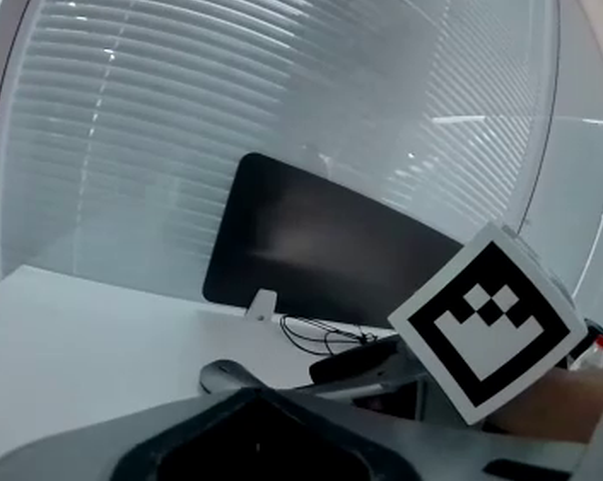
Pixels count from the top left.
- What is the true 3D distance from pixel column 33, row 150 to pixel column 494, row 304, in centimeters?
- about 51.5cm
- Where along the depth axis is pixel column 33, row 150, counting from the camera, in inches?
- about 9.8in
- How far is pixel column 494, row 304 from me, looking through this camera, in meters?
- about 0.096m
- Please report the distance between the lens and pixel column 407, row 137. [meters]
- about 0.479m
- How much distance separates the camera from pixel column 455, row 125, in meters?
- about 0.518m
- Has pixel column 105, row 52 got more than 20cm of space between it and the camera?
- yep
